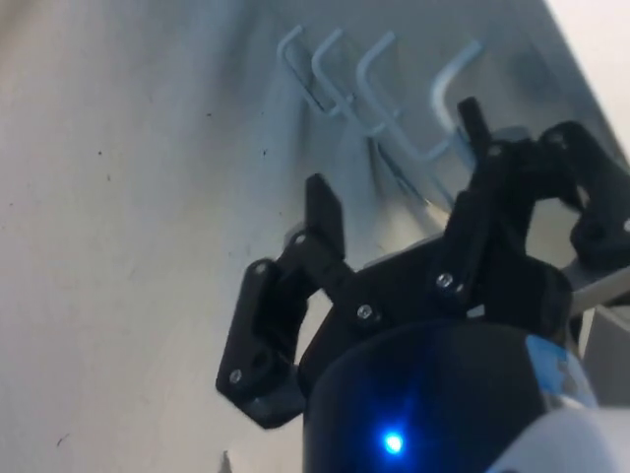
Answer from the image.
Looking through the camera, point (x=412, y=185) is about 22 inches away.
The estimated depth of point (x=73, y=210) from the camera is 19 inches.
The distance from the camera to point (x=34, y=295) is 20 inches.
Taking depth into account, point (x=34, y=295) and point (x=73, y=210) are 3 inches apart.
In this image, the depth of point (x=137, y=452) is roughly 23 inches.
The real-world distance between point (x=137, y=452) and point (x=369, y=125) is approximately 15 inches.
